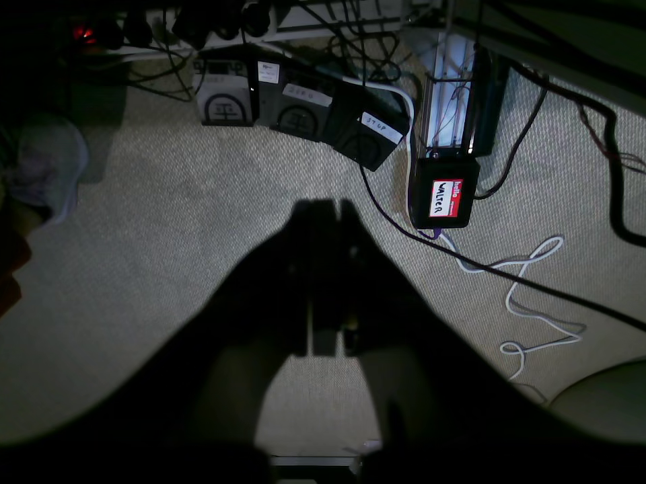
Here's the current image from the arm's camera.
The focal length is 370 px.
Measured in 3D, the distance from the point at 154,318 to the point at 126,128 is 20.6 centimetres.
Measured in 3D, the distance from the point at 48,285 to the point at 120,152 is 18.9 centimetres.
Measured in 3D, the distance from the point at 528,200 to the point at 593,187 is 5.2 centimetres.
The camera sees the point at 48,285 at a depth of 37.7 centimetres.
Measured from the camera, the point at 126,128 is 28.4 centimetres away.
In this image, the depth of the point at 120,152 is roughly 29.5 centimetres.
